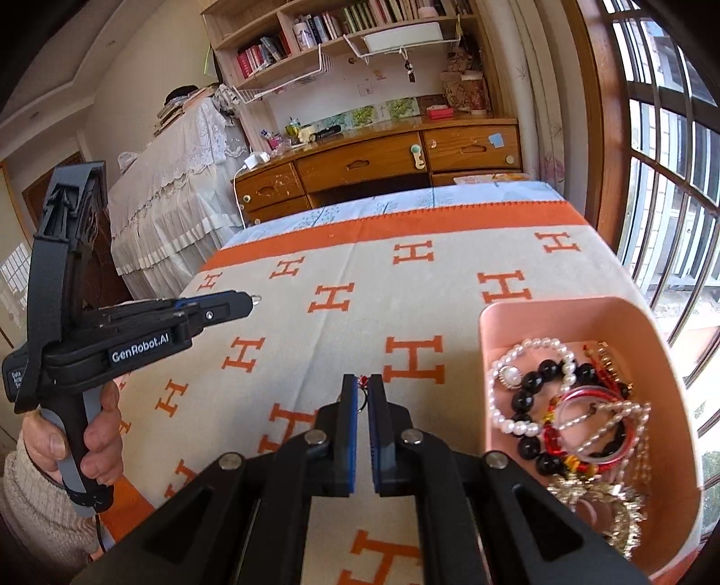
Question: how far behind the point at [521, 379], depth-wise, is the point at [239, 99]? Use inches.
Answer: It's 31 inches farther away.

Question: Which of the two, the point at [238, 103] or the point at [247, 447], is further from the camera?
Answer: The point at [238, 103], by depth.

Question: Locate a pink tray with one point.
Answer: [562, 315]

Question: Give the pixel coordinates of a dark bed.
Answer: I'd need a view that shows the dark bed, and this one doesn't.

